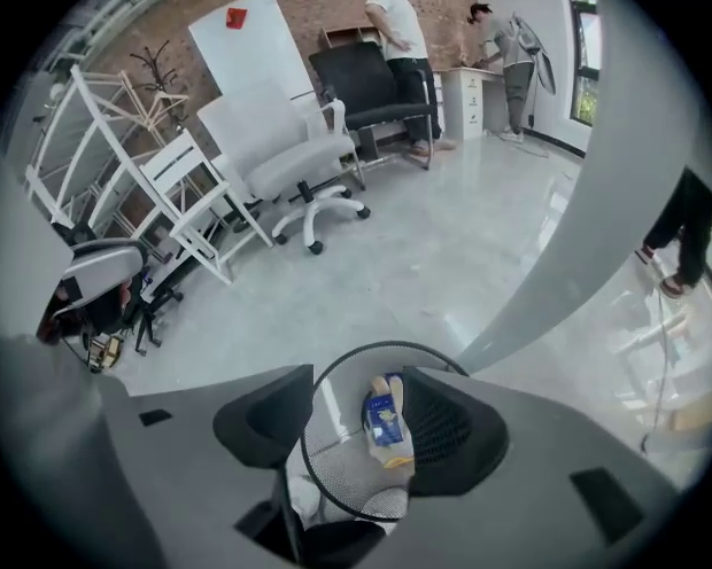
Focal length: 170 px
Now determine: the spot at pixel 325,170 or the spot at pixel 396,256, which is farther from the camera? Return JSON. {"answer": "spot at pixel 325,170"}
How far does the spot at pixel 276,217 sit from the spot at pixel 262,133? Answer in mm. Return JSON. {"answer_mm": 671}
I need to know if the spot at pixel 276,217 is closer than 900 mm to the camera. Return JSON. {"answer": false}
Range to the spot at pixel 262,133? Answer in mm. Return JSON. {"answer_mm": 667}
